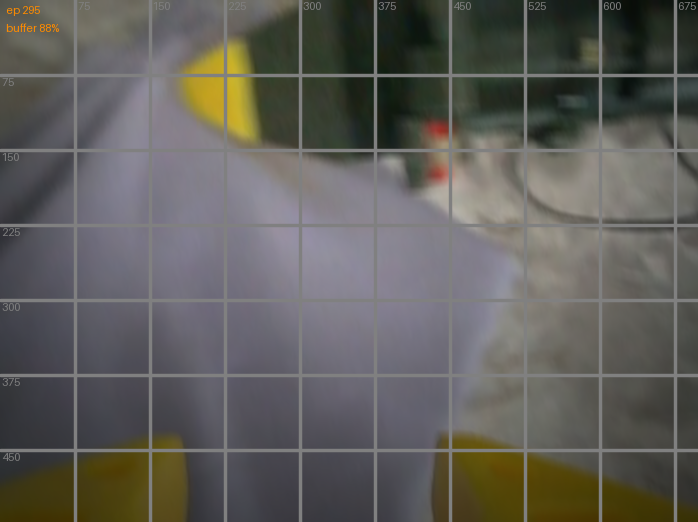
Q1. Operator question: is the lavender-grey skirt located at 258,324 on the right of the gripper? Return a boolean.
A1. False

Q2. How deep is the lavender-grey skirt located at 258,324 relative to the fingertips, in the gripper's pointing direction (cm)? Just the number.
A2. 13.7

